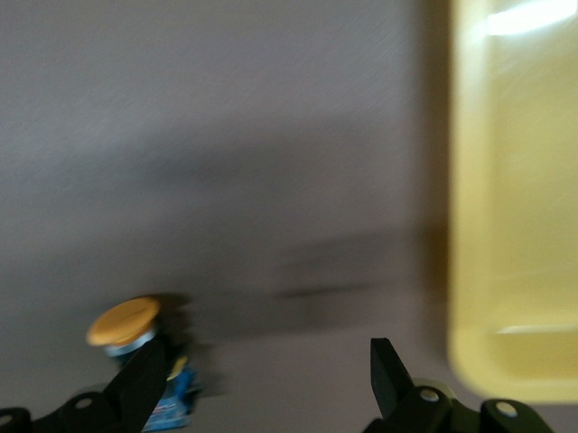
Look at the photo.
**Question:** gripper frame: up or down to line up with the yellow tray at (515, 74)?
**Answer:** Move the gripper up.

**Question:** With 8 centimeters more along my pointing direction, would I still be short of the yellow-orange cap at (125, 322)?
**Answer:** no

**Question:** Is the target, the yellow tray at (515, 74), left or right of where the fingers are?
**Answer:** Pretty sure it's right.

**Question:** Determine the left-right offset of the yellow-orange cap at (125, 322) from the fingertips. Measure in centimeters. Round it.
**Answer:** Around 8 centimeters to the left.

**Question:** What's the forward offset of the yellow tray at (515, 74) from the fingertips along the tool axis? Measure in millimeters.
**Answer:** It's 12 millimeters.

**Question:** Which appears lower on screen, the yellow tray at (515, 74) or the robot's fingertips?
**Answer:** The robot's fingertips are lower in the 2D image.

